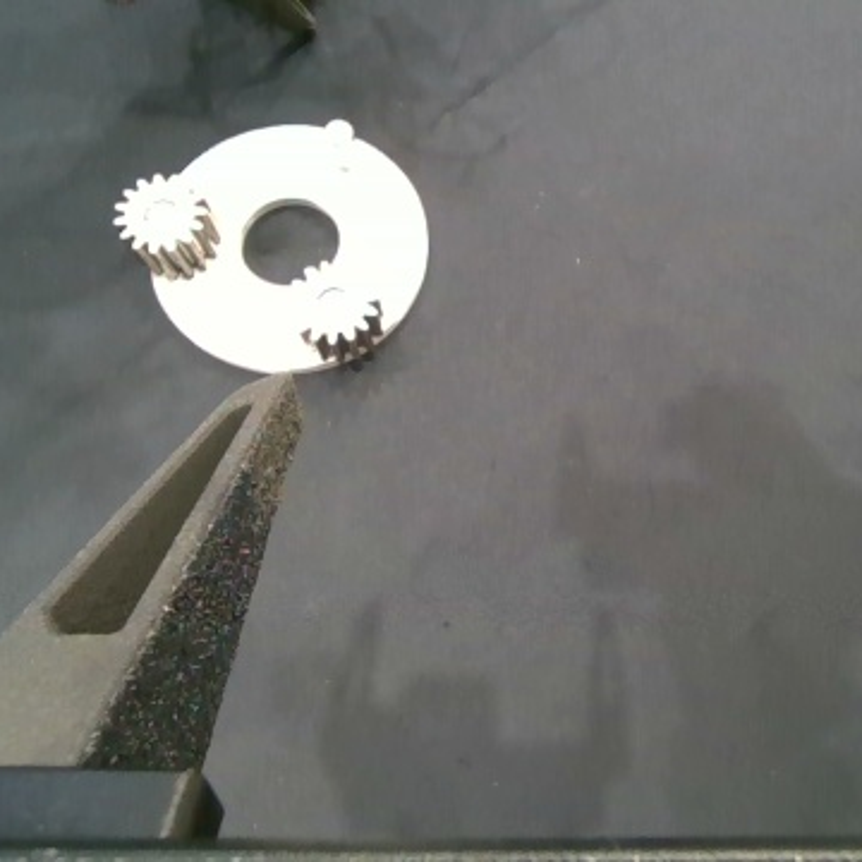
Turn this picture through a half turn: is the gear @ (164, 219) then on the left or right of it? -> right
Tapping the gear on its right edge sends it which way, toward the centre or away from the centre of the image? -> away from the centre
